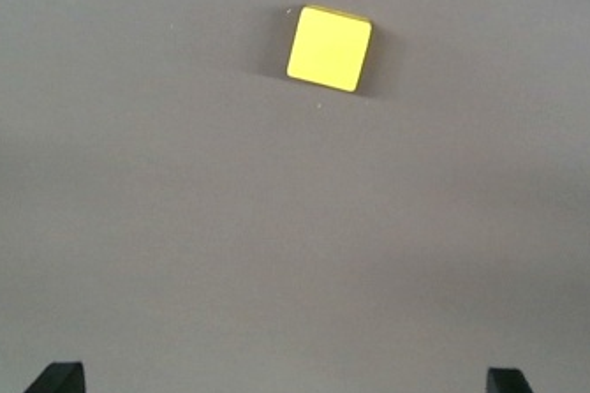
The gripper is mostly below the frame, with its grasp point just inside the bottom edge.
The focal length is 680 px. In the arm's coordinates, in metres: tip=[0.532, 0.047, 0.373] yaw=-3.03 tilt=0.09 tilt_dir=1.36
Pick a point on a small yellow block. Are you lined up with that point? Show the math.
Small yellow block: at (330, 41)
Spot straight below the gripper: (332, 113)
Gap right in the image: about 0.001 m
Gap up in the image: about 0.060 m
Image right, in the arm's axes = (cos(yaw), sin(yaw)) = (cos(-3.03), sin(-3.03)) = (-0.994, -0.111)
Image up, in the arm's axes = (-sin(yaw), cos(yaw)) = (0.111, -0.994)
Move = gap right * image right + gap up * image up = 0.001 * (-0.994, -0.111) + 0.060 * (0.111, -0.994) = (0.006, -0.060) m
New position = tip + move = (0.532, 0.047) + (0.006, -0.060) = (0.538, -0.013) m
Distance to move = sqrt(0.006^2 + (-0.060)^2) = 0.060 m
Lined up (within 0.02 m)? 0.060 >= 0.02, so no
